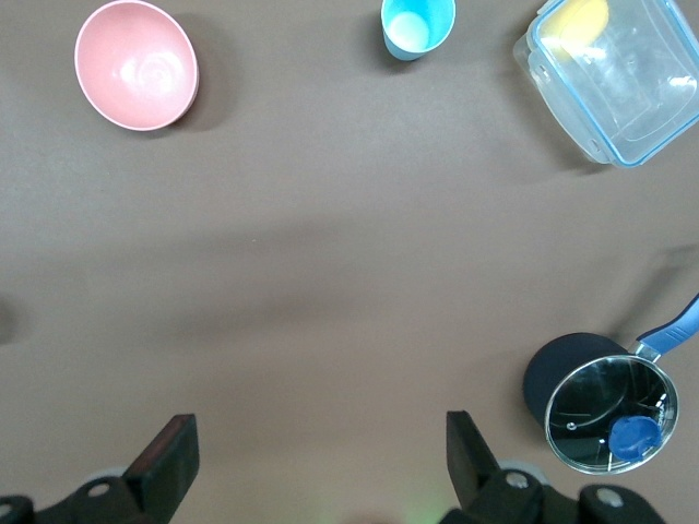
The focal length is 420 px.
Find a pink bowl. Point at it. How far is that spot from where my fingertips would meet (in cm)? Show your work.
Where the fingertips would meet: at (324, 417), depth ≈ 16.4 cm
Pink bowl: at (137, 71), depth ≈ 50.4 cm
Forward = object depth - fingertip depth = 50.4 - 16.4 = 34.0 cm
Right of the fingertips ≈ -24.8 cm
Down from the fingertips ≈ -29.1 cm
Distance = √(forward² + right² + down²) = √(34.0² + (-24.8)² + (-29.1)²) = 51.2 cm
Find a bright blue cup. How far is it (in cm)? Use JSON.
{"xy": [416, 24], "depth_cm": 50.3}
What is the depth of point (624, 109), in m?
0.472
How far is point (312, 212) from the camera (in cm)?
55.8
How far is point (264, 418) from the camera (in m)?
0.628
